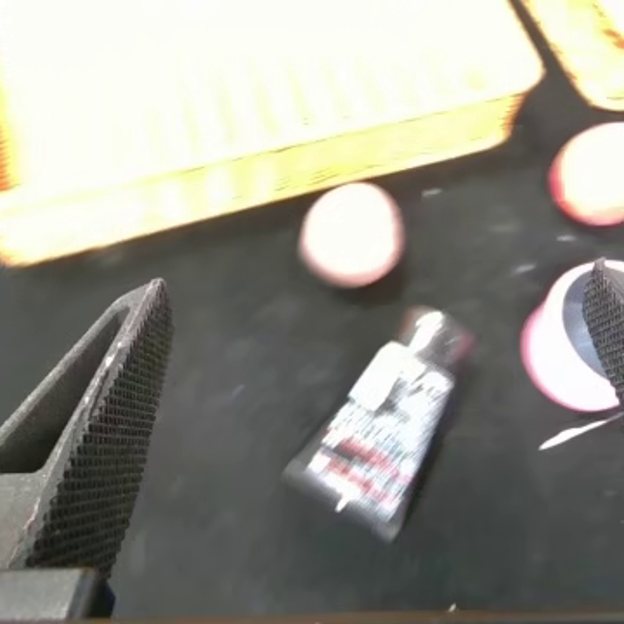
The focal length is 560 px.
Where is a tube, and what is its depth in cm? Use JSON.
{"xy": [382, 432], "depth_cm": 33.0}
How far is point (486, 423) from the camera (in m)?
0.362
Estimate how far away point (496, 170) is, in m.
0.444
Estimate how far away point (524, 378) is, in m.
0.376
